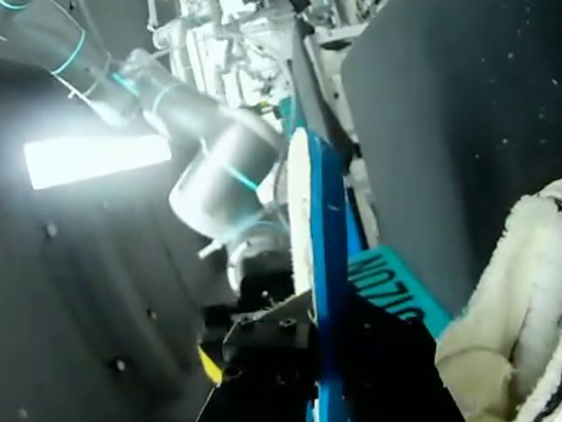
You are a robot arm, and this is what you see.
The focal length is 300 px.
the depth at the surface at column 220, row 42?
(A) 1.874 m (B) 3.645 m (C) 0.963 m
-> A
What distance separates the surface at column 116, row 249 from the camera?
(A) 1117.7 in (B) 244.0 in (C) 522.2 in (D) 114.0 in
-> D
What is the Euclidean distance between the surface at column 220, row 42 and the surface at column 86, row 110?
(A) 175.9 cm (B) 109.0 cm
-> A
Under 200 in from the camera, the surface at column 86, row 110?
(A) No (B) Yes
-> B
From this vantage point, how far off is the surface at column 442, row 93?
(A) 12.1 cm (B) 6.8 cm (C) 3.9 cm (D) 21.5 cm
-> D
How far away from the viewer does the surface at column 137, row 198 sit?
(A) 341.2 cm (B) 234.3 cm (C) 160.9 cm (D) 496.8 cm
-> A
